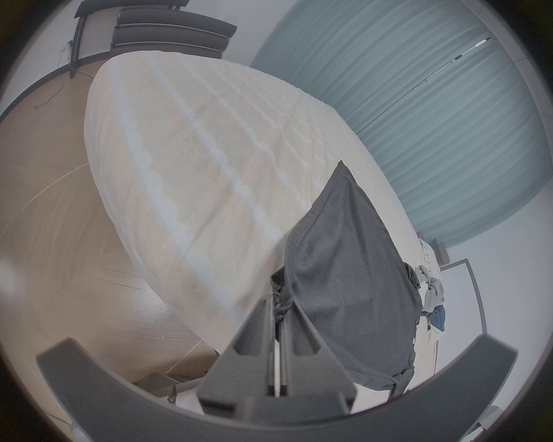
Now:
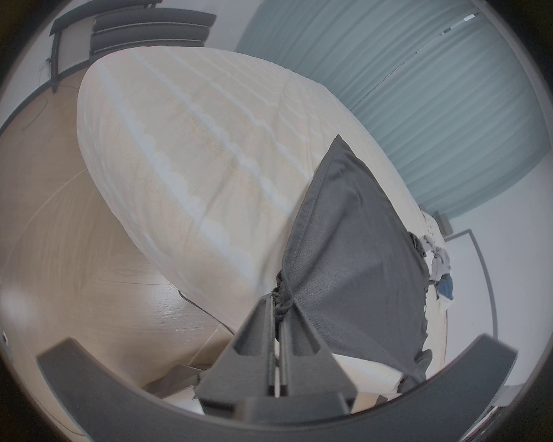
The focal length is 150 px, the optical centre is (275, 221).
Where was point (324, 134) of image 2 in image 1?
[327, 160]
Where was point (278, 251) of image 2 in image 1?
[263, 287]
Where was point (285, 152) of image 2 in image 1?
[284, 179]
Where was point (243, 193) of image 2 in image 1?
[234, 223]
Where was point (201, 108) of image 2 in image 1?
[203, 126]
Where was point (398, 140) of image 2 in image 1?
[401, 167]
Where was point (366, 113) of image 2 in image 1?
[372, 138]
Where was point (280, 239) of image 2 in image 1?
[266, 274]
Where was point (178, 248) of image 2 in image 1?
[162, 272]
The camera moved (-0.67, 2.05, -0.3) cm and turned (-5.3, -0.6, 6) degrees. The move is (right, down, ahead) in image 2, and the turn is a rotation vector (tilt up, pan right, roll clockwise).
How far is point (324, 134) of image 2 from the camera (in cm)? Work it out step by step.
Match in image 1: (327, 160)
Lens distortion: too large to triangulate
Estimated depth ≈ 31.7 cm
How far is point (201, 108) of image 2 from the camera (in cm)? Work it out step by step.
Match in image 1: (203, 126)
Lens distortion: too large to triangulate
Estimated depth ≈ 15.1 cm
